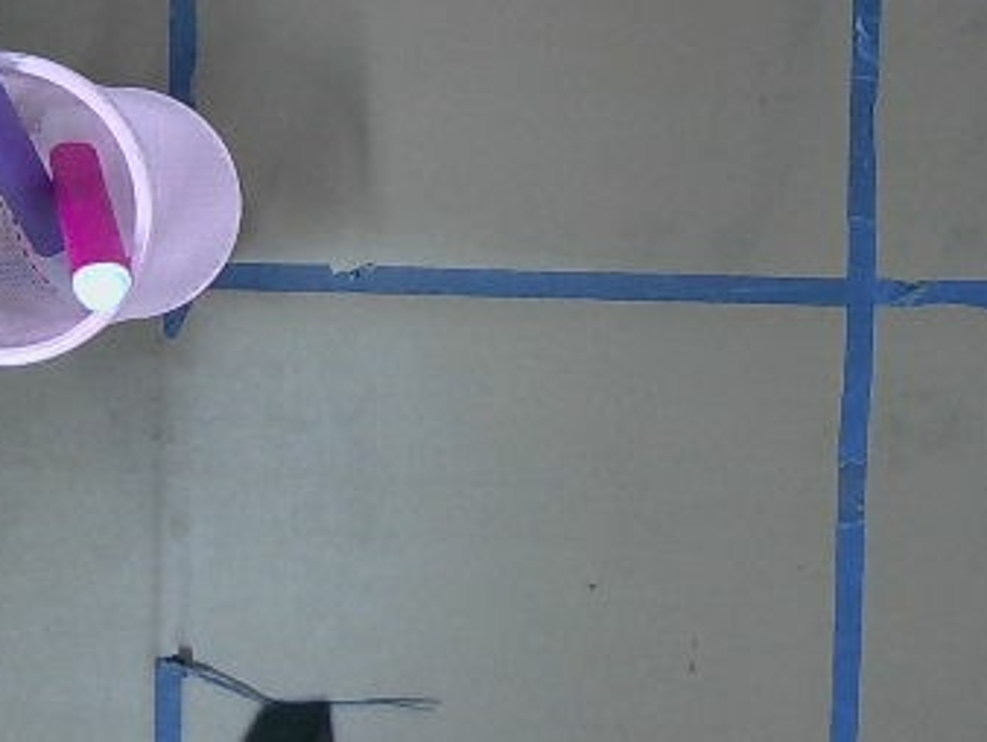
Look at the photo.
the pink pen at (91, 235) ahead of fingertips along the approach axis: 0.228 meters
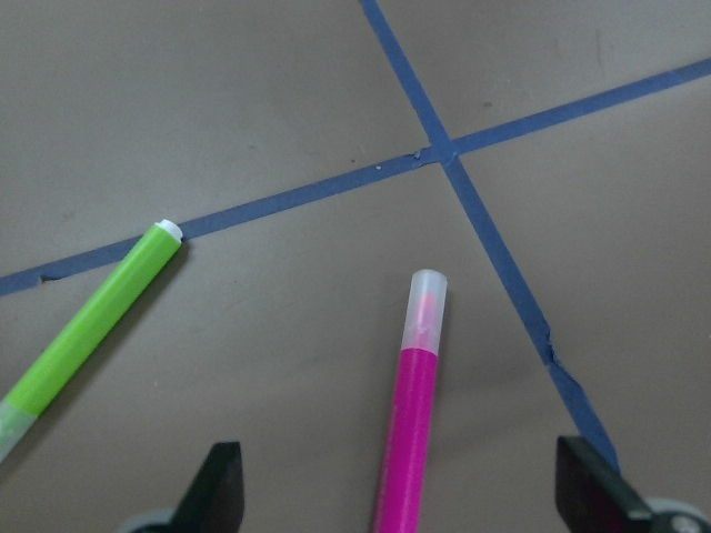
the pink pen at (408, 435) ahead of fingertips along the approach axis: 0.036 meters
